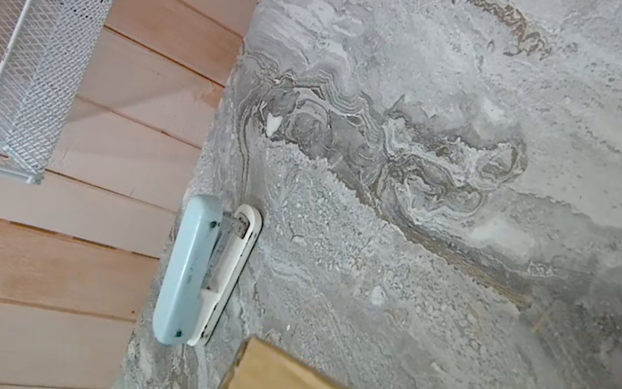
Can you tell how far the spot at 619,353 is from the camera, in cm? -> 20.9 cm.
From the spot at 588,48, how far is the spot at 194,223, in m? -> 0.276 m.
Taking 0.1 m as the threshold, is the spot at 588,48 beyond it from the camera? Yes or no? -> Yes.
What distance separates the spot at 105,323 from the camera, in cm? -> 60.0 cm.
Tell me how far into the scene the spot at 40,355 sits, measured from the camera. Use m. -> 0.572 m.
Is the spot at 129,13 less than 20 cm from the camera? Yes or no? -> No.
